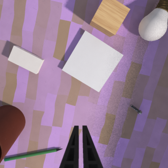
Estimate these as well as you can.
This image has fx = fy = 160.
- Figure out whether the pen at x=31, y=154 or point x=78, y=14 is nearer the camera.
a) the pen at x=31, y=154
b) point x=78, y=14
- b
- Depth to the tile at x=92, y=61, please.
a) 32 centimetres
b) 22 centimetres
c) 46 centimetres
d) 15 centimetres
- a
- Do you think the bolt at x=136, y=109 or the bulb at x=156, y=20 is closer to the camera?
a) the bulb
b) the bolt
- a
